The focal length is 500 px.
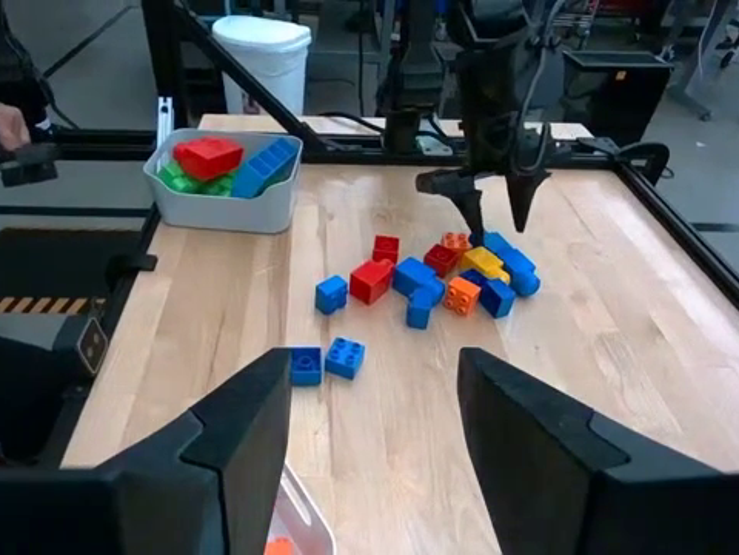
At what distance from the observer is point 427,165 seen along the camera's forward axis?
2.753 feet

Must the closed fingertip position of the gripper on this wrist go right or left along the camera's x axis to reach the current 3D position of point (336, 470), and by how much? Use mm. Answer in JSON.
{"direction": "left", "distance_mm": 30}

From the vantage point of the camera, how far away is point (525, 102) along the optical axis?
506 mm

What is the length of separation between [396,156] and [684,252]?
0.430 metres

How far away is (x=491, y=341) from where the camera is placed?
55.0cm

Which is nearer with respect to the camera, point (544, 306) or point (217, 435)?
point (217, 435)

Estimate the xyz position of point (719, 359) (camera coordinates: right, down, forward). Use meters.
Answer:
(0.370, 0.087, 0.559)

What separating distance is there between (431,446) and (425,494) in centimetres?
4.5

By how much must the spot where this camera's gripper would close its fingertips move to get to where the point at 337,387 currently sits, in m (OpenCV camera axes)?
(-0.033, 0.088, 0.377)

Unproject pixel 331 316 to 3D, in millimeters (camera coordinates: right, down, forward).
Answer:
(-43, 44, 558)

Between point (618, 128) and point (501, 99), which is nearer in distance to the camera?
point (501, 99)

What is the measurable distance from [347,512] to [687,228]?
614mm

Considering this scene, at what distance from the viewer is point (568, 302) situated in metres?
0.608

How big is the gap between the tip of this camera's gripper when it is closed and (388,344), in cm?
42.9

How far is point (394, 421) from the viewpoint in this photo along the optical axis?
1.518 ft

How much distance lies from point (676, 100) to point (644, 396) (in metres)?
3.740

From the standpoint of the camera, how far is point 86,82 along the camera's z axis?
309.1 centimetres

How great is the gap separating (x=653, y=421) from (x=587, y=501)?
501 mm

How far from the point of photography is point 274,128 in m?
0.886

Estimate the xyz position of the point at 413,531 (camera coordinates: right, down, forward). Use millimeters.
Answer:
(33, 196, 389)

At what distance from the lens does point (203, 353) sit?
0.503 meters

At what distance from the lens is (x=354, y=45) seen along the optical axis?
11.193 feet

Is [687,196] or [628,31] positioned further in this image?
[628,31]

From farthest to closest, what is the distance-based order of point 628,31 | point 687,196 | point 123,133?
point 628,31, point 687,196, point 123,133

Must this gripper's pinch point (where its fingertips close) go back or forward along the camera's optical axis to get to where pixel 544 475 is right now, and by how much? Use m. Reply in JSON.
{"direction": "back", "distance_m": 0.037}

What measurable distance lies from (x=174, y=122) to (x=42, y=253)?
1471mm

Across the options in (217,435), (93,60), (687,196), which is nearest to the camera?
(217,435)
